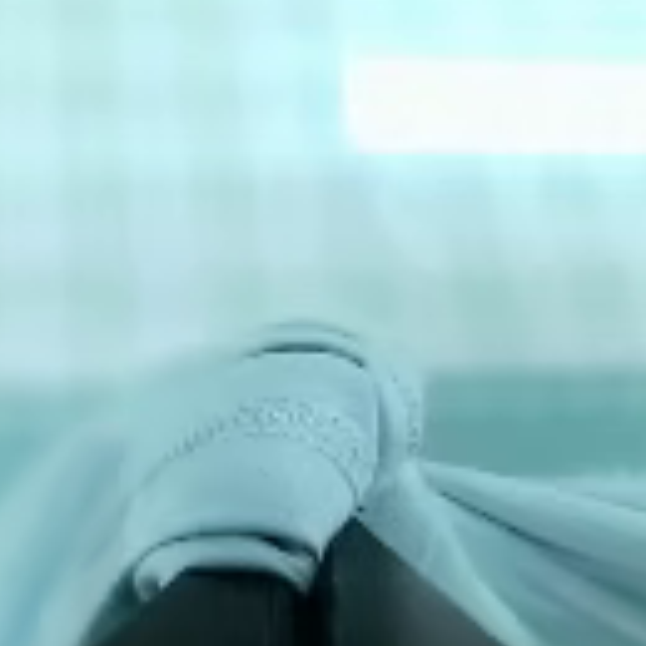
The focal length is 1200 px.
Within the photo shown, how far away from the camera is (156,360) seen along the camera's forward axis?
665 millimetres

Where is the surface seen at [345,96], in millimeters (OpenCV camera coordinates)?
(15, -149, 791)

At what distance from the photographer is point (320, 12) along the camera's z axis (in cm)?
82.4

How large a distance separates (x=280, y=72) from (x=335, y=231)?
12.8 cm

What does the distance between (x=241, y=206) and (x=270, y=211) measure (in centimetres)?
1.8

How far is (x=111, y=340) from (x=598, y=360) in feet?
0.96

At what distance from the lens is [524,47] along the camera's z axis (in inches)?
33.22

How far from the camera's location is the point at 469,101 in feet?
2.66

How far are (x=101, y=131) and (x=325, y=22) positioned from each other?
0.597 ft

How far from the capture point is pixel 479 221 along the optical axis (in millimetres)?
760

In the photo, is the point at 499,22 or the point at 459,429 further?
the point at 499,22

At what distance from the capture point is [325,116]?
0.78 metres

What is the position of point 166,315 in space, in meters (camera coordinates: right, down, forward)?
(-0.089, -0.004, 0.680)

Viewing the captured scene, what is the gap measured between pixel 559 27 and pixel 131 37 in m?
0.30

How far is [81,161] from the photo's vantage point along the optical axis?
725mm

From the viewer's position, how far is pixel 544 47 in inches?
33.35

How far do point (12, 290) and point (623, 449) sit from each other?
1.191ft

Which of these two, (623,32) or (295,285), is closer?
(295,285)

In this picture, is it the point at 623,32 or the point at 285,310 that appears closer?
the point at 285,310

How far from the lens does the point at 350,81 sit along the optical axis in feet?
2.62

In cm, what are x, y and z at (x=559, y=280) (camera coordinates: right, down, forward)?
(14.8, -2.6, 75.0)
